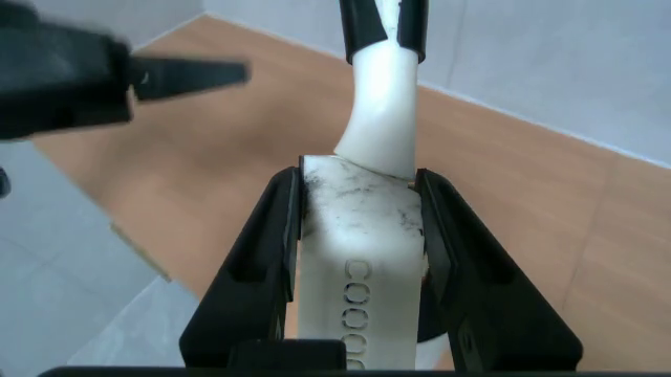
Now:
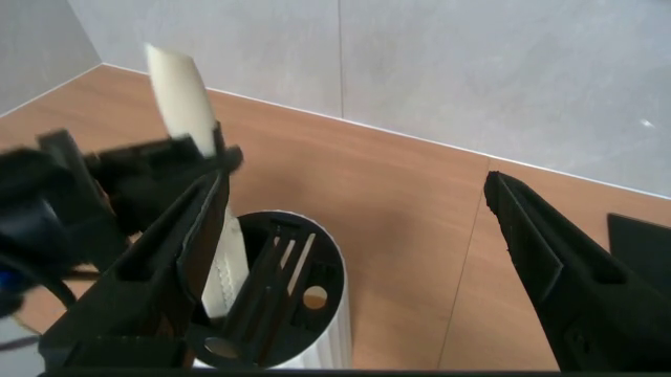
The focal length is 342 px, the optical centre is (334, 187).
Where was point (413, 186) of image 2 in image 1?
[522, 173]
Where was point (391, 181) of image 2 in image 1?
[497, 164]
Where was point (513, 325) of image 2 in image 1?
[632, 343]
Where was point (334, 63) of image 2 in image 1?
[451, 28]
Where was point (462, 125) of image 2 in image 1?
[592, 111]
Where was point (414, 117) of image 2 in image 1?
[532, 97]
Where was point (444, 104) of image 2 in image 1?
[574, 85]
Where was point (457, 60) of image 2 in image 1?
[609, 34]
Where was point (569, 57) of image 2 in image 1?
out of view
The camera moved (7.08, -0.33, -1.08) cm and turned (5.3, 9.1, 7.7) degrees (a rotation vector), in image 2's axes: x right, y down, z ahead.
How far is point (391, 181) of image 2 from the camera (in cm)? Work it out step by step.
Same point in image 1: (497, 164)
Lens distortion: small
Corrected for the turn = (497, 164) rotated by (-5.3, -9.1, -7.7) degrees = (432, 179)
Parallax in x = 432 - 391 = 41 px
Pixels from centre = 432 - 334 = 98 px
Depth = (focal length * move right - pixels from centre * move ahead) / parallax = (342 * 7.08 - 98 * (-1.08)) / 41 = (2421.36 - (-105.84)) / 41 = 2527.2 / 41 = 61.6 cm
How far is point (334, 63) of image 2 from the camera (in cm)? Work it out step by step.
Same point in image 1: (451, 28)
Lens distortion: small
Corrected for the turn = (451, 28) rotated by (-5.3, -9.1, -7.7) degrees = (372, 60)
Parallax in x = 372 - 334 = 38 px
Pixels from centre = 372 - 334 = 38 px
Depth = (focal length * move right - pixels from centre * move ahead) / parallax = (342 * 7.08 - 38 * (-1.08)) / 38 = (2421.36 - (-41.04)) / 38 = 2462.4 / 38 = 64.8 cm
